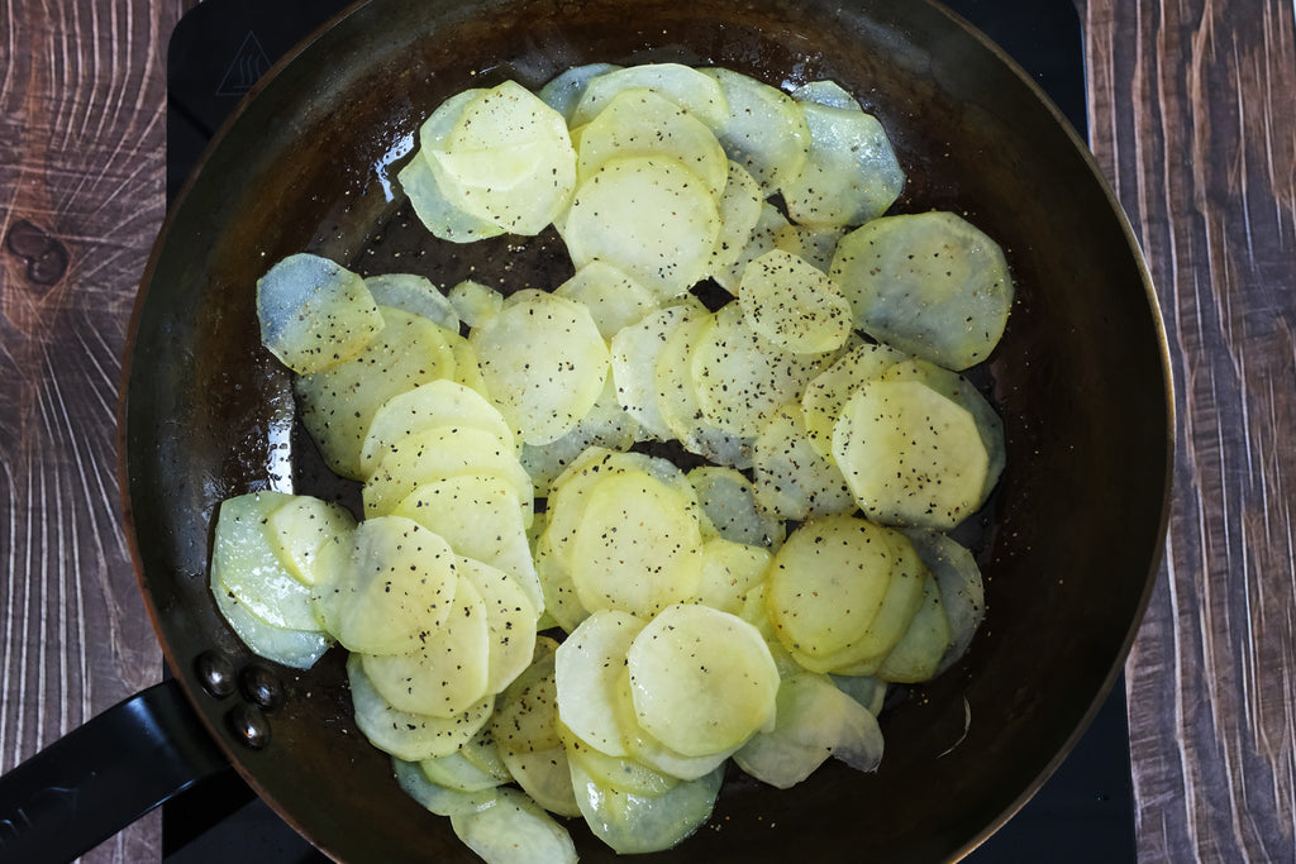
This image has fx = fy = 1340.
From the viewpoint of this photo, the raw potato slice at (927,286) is 37 cm away.
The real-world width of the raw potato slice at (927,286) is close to 4 cm.
